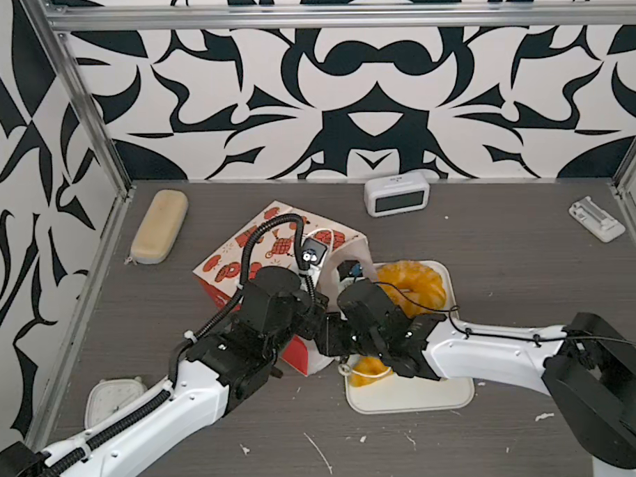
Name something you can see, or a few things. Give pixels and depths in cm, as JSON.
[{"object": "beige glasses case", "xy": [161, 223], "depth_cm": 110.8}, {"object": "white digital alarm clock", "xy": [409, 193], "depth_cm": 112.1}, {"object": "small white remote device", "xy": [601, 223], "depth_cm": 113.5}]
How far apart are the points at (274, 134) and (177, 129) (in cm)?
21.7
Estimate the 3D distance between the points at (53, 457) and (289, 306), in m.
0.28
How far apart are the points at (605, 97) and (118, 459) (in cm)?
109.7
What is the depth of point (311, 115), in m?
1.14
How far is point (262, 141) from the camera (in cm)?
118.4
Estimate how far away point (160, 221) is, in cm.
111.1
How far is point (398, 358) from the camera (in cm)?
68.2
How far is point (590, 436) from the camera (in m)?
0.51
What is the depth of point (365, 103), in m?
1.11
